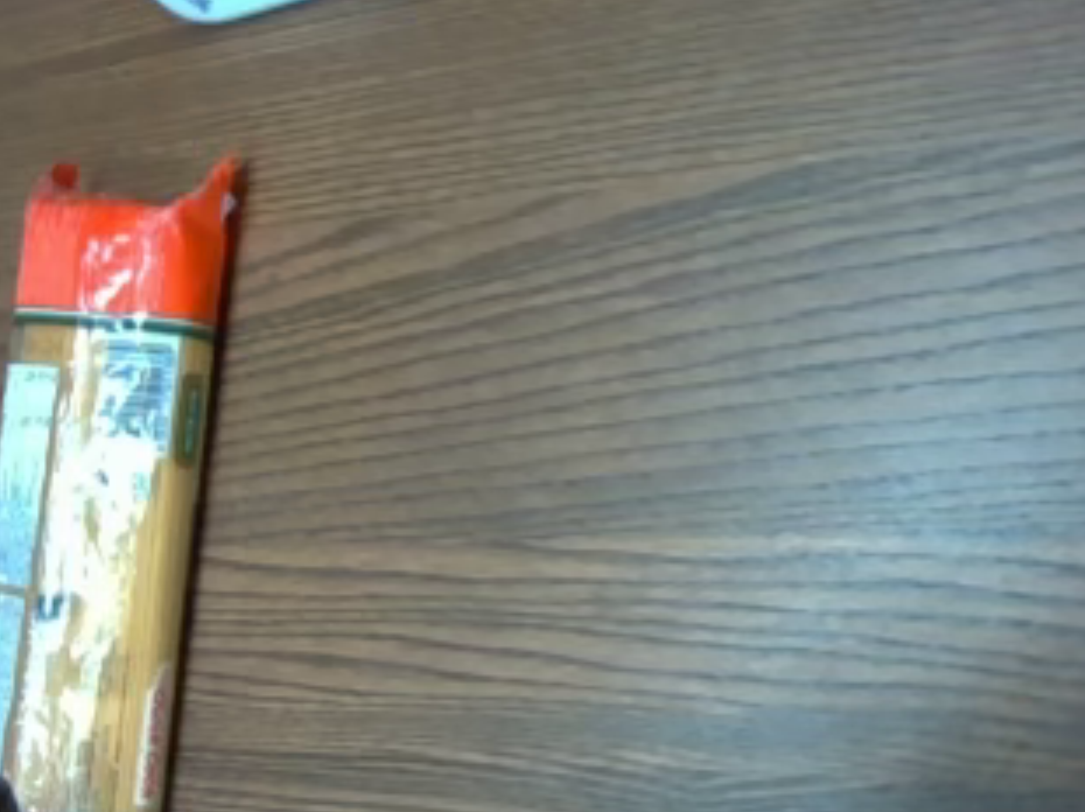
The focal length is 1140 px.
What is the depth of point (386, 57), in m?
0.43
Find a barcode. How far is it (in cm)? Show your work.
Position in the image: (138, 358)
Endpoints: (131, 436), (140, 338)
Span in the image = √((140 − 131)² + (436 − 338)²) = 98 px
True span ≈ 3.5 cm
Depth = focal length × true span ÷ span in the image = 1140 × 3.5 ÷ 98 = 40.7 cm
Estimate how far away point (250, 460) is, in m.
0.42
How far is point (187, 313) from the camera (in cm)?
41.2
